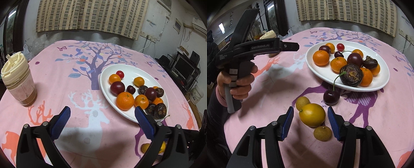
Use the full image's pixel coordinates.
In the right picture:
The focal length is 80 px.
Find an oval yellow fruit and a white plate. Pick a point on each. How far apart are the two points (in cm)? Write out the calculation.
Oval yellow fruit: pixel (312, 114), depth ≈ 10.5 cm
White plate: pixel (375, 88), depth ≈ 11.2 cm
Offset in the image plane ≈ 12.3 cm
Depth offset = 11.2 - 10.5 = 0.7 cm
Straight-line distance = sqrt(offset in the image plane^2 + depth offset^2) = sqrt(12.3^2 + 0.7^2) = 12.3 cm
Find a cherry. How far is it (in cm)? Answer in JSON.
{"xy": [331, 97], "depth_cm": 13.3}
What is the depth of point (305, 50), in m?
0.307
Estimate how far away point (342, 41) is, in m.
0.268
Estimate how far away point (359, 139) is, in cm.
9.4
